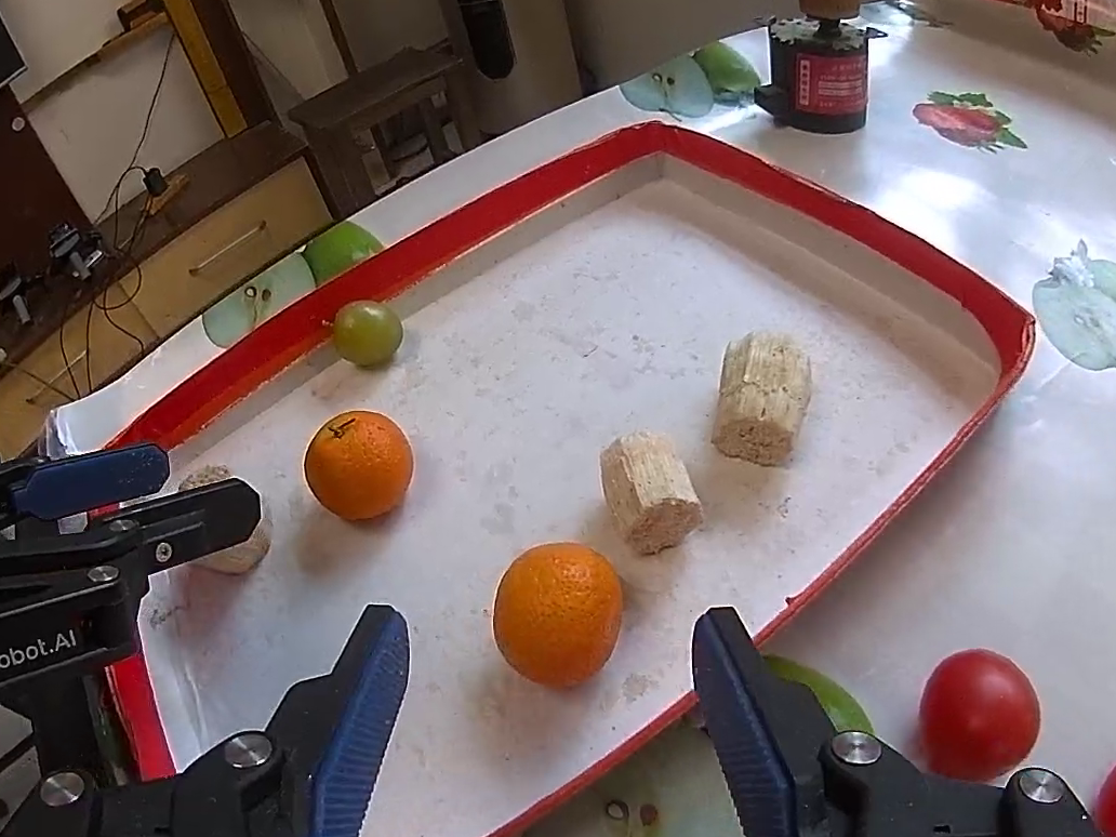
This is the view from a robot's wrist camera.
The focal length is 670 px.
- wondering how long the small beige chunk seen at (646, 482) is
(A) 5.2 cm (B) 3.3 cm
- B
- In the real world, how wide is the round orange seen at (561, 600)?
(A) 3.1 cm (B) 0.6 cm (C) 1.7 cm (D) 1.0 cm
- A
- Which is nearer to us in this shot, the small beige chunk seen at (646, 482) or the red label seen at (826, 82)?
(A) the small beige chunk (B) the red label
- A
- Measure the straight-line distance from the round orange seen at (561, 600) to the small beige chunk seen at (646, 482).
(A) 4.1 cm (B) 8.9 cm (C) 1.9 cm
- A
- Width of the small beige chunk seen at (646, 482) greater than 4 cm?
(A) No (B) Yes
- A
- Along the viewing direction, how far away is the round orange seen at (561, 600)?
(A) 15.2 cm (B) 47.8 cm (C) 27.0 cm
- A
